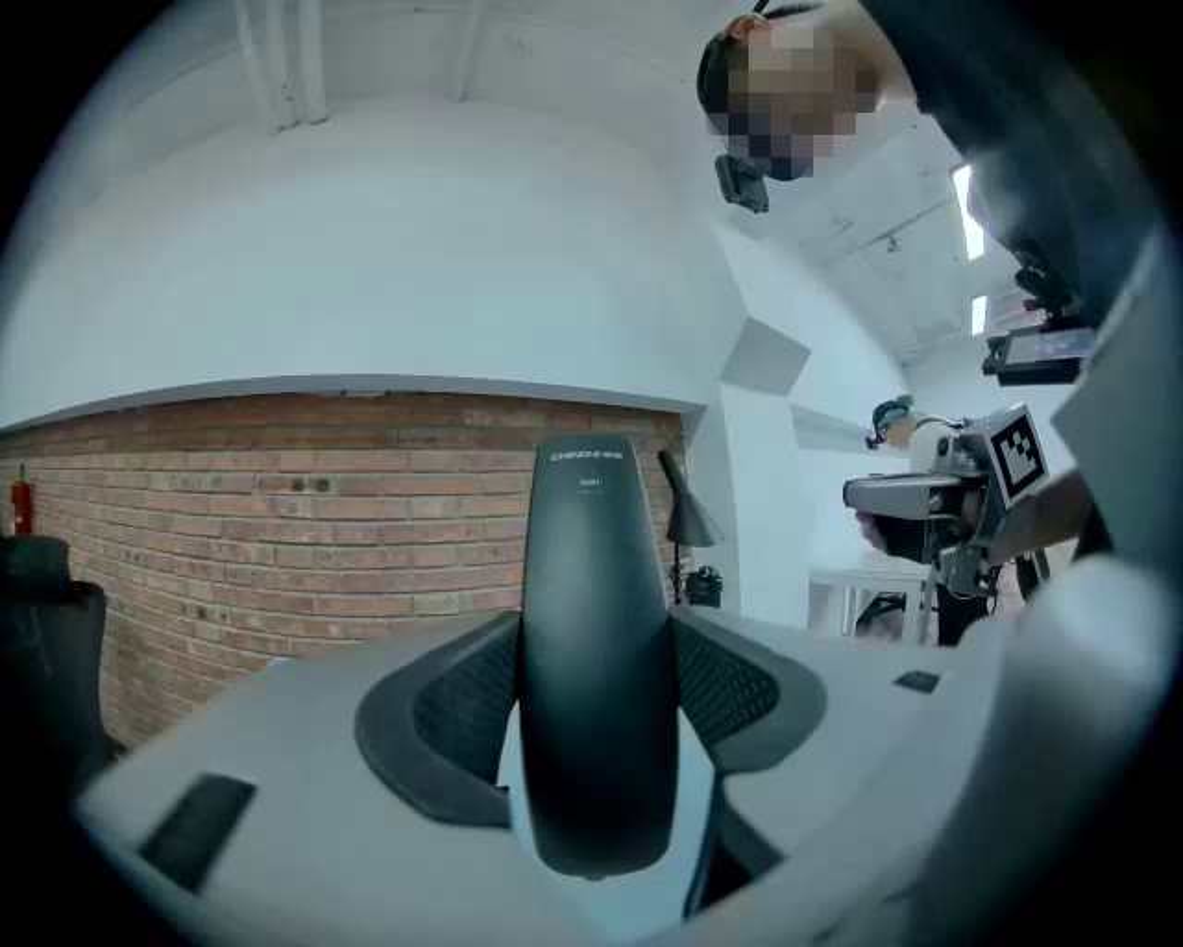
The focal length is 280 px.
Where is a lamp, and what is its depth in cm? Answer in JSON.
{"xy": [692, 528], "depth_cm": 62.9}
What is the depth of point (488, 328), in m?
0.589
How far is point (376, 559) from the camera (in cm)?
54.8
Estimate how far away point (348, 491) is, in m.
0.539
